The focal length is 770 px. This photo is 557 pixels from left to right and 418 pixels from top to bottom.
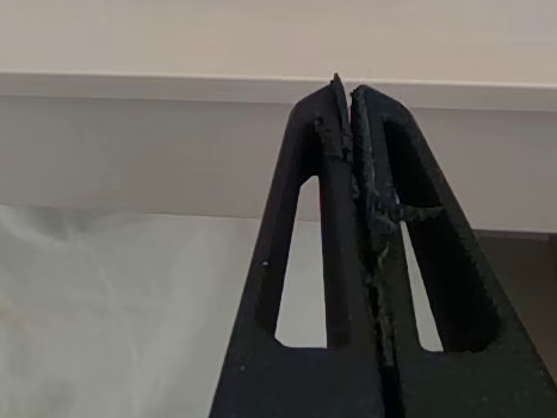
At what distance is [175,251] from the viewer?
1.983ft

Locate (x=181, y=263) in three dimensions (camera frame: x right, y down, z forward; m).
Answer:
(-0.075, 0.040, 0.610)

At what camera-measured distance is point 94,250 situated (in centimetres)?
61.7

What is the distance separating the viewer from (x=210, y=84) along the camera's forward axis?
0.35 metres

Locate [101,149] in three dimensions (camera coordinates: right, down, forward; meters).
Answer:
(-0.090, -0.031, 0.395)

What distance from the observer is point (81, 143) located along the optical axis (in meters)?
0.39

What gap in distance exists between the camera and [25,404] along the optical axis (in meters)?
0.73

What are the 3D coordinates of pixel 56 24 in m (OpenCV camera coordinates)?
(-0.112, -0.093, 0.387)

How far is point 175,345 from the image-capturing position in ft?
2.17

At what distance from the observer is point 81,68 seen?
36.0 centimetres

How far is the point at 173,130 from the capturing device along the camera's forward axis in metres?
0.38

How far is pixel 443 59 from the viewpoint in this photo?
35.3cm

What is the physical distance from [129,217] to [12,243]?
0.344 ft
